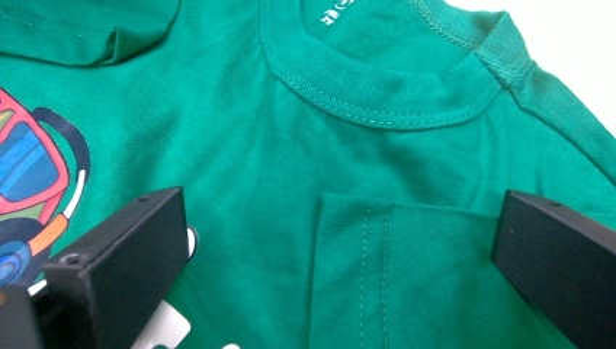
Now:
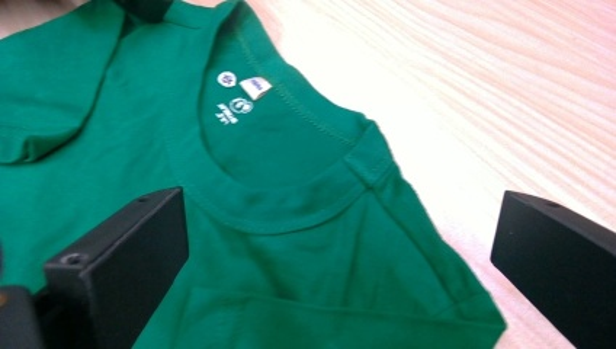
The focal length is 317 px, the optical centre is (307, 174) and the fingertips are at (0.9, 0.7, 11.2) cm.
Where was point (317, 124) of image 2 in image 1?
[429, 20]
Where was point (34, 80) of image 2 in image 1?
out of view
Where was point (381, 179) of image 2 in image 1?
[518, 77]
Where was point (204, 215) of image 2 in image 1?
[317, 114]
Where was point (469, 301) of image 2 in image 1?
out of view
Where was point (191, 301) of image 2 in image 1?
[325, 210]
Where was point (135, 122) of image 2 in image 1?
[230, 25]
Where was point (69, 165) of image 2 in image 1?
[157, 68]
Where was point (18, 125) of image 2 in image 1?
[94, 26]
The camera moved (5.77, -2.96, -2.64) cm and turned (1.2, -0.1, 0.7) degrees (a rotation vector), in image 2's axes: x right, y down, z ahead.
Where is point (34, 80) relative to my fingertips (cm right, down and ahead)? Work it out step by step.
In image 1: out of view, so can't triangulate
Estimated depth ≈ 17.8 cm
Right of the camera ≈ -15.5 cm
Down from the camera ≈ -5.3 cm
From the fingertips = (right, down, depth) - fingertips = (-15.5, -5.3, 17.8) - (0.9, 0.7, 11.2) = (-16.4, -6.0, 6.6) cm
Between the fingers? no
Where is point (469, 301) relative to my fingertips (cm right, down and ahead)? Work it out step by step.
In image 1: out of view, so can't triangulate
Estimated depth ≈ 12.3 cm
Right of the camera = (x - centre x) * depth / focal length = (469 - 307) * 12.3 / 317 = 6.3 cm
Down from the camera = (y - centre y) * depth / focal length = (301 - 174) * 12.3 / 317 = 4.9 cm
From the fingertips = (right, down, depth) - fingertips = (6.3, 4.9, 12.3) - (0.9, 0.7, 11.2) = (5.4, 4.2, 1.1) cm
Between the fingers? no
